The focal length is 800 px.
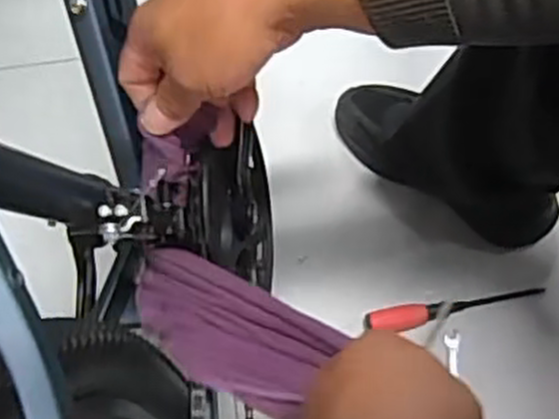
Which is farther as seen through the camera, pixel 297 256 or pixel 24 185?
pixel 297 256

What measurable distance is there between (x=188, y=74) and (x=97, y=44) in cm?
11.1

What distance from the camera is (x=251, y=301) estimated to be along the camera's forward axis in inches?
19.34

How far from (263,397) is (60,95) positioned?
65.9 centimetres

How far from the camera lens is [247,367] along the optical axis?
484 millimetres

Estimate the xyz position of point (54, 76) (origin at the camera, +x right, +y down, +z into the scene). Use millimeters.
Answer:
(-285, -169, 1017)

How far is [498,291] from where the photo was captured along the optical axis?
86.5 cm

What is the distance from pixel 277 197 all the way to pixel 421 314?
0.217 metres

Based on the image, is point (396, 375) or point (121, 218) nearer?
point (396, 375)

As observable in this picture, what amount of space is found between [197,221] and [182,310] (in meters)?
0.059

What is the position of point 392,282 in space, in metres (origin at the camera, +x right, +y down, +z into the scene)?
(0.126, 0.082, 0.881)

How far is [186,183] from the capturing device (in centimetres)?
52.1

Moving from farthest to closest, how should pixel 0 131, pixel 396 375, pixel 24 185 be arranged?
pixel 0 131 → pixel 24 185 → pixel 396 375

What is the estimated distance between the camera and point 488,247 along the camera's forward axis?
0.893 meters

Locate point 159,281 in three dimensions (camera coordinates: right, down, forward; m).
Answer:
(-0.077, 0.047, 0.515)

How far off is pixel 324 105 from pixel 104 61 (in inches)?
18.14

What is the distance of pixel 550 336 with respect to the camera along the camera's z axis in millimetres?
854

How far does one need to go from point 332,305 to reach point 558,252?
263 mm

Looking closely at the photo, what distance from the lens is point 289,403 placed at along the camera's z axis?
473mm

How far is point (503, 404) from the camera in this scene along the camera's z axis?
81.1cm

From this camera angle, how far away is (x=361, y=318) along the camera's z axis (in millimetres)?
853

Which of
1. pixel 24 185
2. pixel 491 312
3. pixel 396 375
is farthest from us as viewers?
pixel 491 312

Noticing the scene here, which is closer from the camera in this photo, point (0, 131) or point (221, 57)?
point (221, 57)
